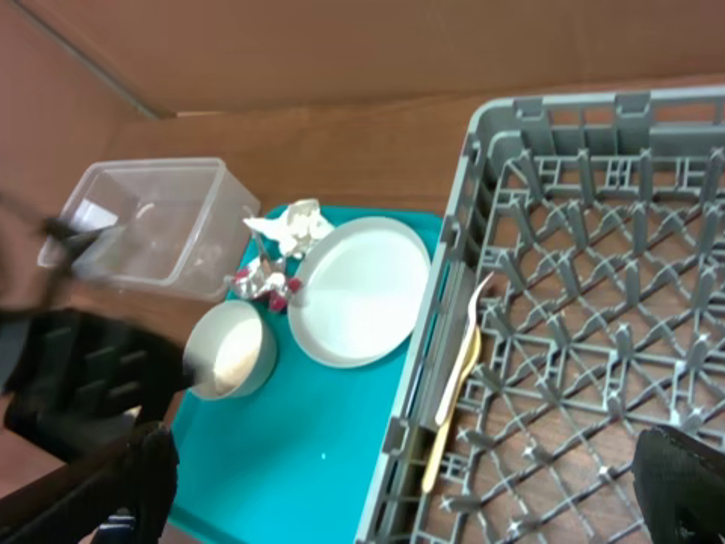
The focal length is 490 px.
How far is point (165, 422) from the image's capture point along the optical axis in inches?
25.89

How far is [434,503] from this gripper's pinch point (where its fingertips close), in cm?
39.2

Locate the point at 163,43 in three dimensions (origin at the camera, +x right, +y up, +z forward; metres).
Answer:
(-0.304, 0.353, 0.780)

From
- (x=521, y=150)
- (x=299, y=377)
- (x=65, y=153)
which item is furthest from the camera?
(x=65, y=153)

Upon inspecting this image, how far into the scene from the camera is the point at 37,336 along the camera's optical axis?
1.089 feet

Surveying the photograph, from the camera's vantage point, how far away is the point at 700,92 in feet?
1.279

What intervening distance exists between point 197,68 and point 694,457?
0.882m

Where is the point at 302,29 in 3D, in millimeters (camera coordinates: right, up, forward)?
(-77, 317, 646)

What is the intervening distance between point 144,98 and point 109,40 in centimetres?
16.1

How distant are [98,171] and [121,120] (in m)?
0.303

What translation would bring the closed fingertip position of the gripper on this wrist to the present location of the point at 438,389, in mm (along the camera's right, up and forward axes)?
(63, -73, 354)

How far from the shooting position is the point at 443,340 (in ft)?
1.486

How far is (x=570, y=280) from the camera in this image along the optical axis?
44.9 cm

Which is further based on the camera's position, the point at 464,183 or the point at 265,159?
the point at 265,159

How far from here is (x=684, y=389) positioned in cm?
38.4

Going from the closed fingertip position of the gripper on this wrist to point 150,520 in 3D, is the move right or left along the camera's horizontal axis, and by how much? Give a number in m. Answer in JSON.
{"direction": "left", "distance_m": 0.045}

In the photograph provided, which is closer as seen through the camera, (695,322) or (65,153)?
(695,322)

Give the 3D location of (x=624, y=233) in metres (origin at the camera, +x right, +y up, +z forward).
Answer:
(0.255, 0.037, 0.456)

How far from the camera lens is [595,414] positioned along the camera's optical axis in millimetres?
409

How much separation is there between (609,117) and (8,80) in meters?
0.980

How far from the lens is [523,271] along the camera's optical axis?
1.630 ft

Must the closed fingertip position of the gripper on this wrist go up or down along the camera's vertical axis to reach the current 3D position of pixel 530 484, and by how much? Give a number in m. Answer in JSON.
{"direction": "down", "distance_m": 0.149}

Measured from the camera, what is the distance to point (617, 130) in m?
0.456

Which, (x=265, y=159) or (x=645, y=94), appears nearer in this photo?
(x=645, y=94)

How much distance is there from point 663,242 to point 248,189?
1.894 ft

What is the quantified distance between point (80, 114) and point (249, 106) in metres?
0.386

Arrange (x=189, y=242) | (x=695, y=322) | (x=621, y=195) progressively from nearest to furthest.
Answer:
(x=695, y=322) < (x=621, y=195) < (x=189, y=242)
